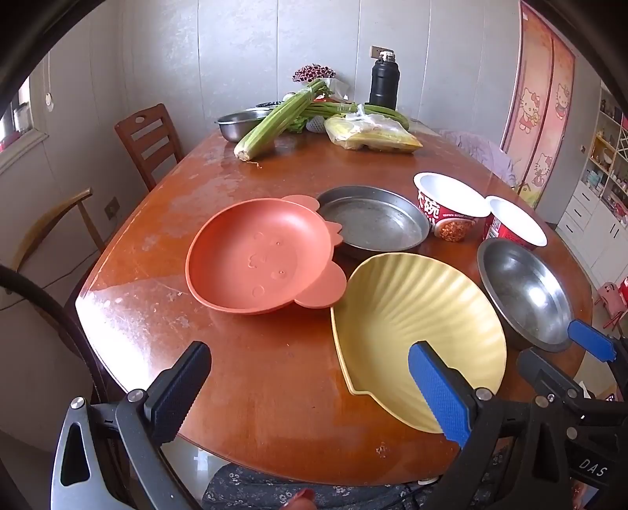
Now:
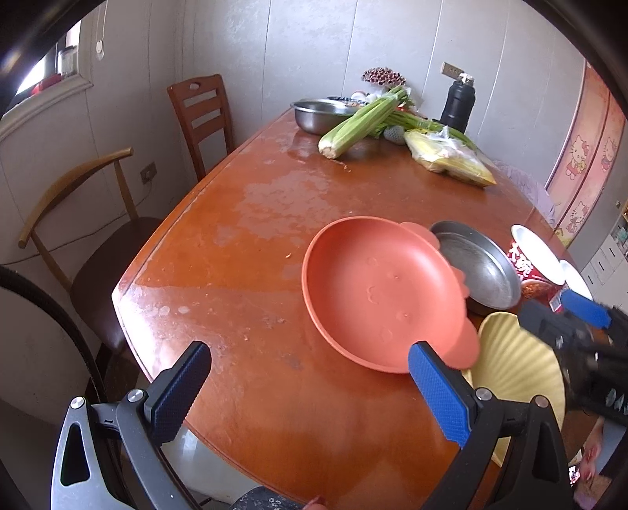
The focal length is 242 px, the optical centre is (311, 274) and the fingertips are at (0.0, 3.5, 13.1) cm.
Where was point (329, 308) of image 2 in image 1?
[210, 279]
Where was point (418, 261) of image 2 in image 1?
[298, 225]
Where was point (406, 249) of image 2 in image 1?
[287, 218]
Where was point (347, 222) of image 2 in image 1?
[233, 208]
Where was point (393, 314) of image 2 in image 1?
[269, 273]
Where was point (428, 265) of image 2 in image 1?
[306, 227]
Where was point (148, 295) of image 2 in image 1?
[97, 296]
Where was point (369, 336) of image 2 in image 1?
[243, 295]
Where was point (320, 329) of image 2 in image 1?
[195, 296]
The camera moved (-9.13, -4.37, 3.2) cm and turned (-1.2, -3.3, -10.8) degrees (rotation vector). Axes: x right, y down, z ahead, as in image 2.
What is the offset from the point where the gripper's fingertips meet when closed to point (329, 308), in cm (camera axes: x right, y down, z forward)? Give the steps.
In image 1: (210, 279)
Lens distortion: small
Corrected for the turn = (210, 279) rotated by (1.2, 3.3, 10.8) degrees = (227, 257)
Shift in x = 227 - 329 = -102 px
Pixels from centre = 227 - 311 = -84 px
Depth = (focal length · move right - pixels from centre · move ahead) / shift = (242 · (-9.13) - (-84) · 3.2) / (-102) = (-2209.46 - (-268.8)) / (-102) = -1940.66 / (-102) = 19.0 cm
Right of the camera = (x - centre x) · depth / focal length = (329 - 311) · 19.0 / 242 = 1.4 cm
Down from the camera = (y - centre y) · depth / focal length = (308 - 274) · 19.0 / 242 = 2.7 cm
Offset = (right, down, depth) - fingertips = (1.4, 2.7, 19.0) - (0.0, 3.5, 13.1) = (1.4, -0.8, 5.9) cm
If I closed now, would that point be between the fingertips? no
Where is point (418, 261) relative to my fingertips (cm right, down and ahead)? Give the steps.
In image 1: (298, 225)
Lens distortion: too large to triangulate
Depth by eye ≈ 21.5 cm
Right of the camera ≈ 10.3 cm
Down from the camera ≈ -1.2 cm
Offset = (right, down, depth) - fingertips = (10.3, -1.2, 21.5) - (0.0, 3.5, 13.1) = (10.3, -4.7, 8.4) cm
If I closed now, would that point be between the fingertips? no
